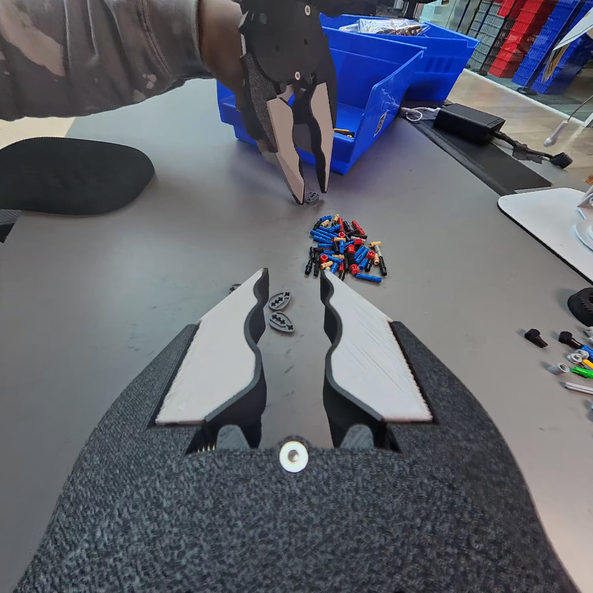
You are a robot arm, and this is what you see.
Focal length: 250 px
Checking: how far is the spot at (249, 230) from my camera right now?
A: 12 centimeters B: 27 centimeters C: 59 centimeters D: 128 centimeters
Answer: B: 27 centimeters
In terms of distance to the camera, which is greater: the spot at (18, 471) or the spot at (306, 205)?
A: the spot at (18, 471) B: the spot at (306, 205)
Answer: B: the spot at (306, 205)
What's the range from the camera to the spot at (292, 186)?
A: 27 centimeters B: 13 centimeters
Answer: A: 27 centimeters
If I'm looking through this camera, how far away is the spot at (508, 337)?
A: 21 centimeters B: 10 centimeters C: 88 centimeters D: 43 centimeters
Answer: A: 21 centimeters
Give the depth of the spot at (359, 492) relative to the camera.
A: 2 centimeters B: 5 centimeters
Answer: B: 5 centimeters
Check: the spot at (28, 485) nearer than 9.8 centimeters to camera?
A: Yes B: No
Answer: B: No
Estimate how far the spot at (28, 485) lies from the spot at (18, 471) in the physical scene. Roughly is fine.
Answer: 1 centimeter.
